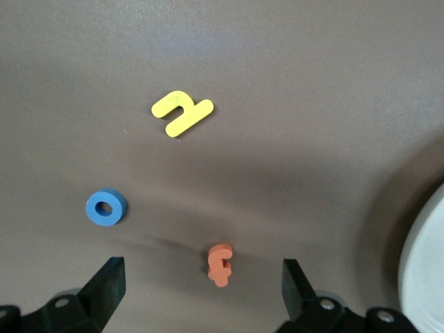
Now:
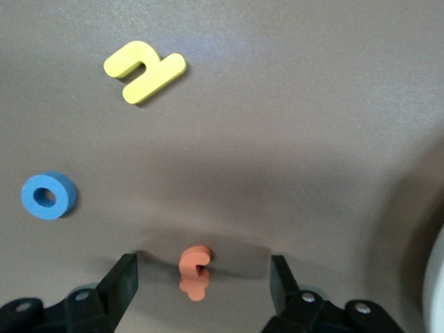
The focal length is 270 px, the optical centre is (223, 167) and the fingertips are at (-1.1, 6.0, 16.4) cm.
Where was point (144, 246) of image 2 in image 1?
[179, 243]
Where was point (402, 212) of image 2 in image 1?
[387, 205]
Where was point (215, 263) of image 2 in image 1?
[236, 255]
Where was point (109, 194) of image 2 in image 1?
[153, 205]
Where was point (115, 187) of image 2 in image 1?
[157, 199]
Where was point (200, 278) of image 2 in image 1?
[224, 269]
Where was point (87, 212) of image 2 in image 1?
[135, 219]
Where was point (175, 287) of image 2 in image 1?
[204, 276]
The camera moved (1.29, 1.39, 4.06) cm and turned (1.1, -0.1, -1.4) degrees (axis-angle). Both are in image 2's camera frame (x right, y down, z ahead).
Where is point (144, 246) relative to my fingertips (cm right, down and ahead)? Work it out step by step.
In image 1: (179, 243)
Lens distortion: small
Without the rotation = (179, 243) rotated by (-1.1, 0.1, 1.4) degrees = (177, 248)
Disparity in x = 177 - 144 = 33 px
Pixels from centre = 177 - 223 = -46 px
Depth = (focal length × move right - pixels from centre × move ahead) / disparity = (270 × 1.29 - (-46) × 4.06) / 33 = (348.3 - (-186.76)) / 33 = 535.06 / 33 = 16.2 cm
Right of the camera = (x - centre x) × depth / focal length = (144 - 223) × 16.2 / 270 = -4.7 cm
Down from the camera = (y - centre y) × depth / focal length = (246 - 167) × 16.2 / 270 = 4.7 cm
Offset = (right, down, depth) - fingertips = (-4.7, 4.7, 16.2) - (-1.1, 6.0, 16.4) = (-3.6, -1.3, -0.2) cm
Between the fingers? maybe
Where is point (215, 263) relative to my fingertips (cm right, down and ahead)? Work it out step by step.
In image 1: (236, 255)
Lens distortion: small
Without the rotation = (236, 255) rotated by (-1.1, 0.1, 1.4) degrees = (234, 261)
Disparity in x = 234 - 215 = 19 px
Pixels from centre = 234 - 223 = 11 px
Depth = (focal length × move right - pixels from centre × move ahead) / disparity = (270 × 1.29 - 11 × 4.06) / 19 = (348.3 - 44.66) / 19 = 303.64 / 19 = 16.0 cm
Right of the camera = (x - centre x) × depth / focal length = (215 - 223) × 16.0 / 270 = -0.5 cm
Down from the camera = (y - centre y) × depth / focal length = (263 - 167) × 16.0 / 270 = 5.7 cm
Offset = (right, down, depth) - fingertips = (-0.5, 5.7, 16.0) - (-1.1, 6.0, 16.4) = (0.6, -0.3, -0.4) cm
Between the fingers? yes
